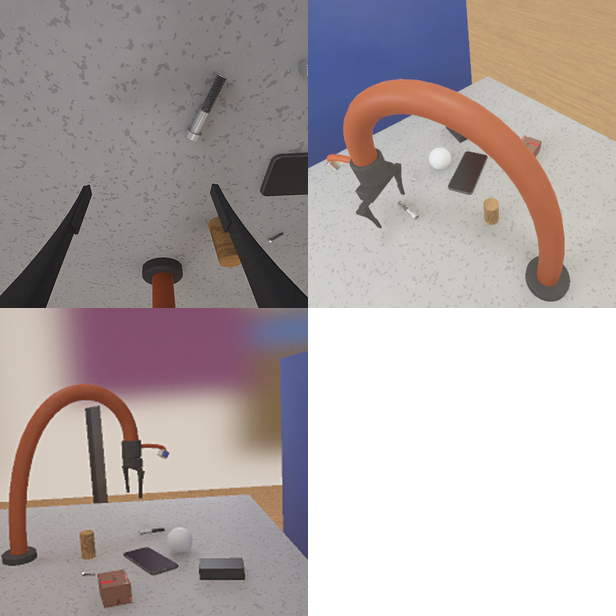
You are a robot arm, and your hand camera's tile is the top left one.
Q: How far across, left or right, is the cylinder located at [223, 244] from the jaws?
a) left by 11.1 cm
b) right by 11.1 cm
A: b
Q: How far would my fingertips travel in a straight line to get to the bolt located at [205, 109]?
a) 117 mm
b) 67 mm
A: a
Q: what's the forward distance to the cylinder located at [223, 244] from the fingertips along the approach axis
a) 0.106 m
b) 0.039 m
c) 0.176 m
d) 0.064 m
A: d
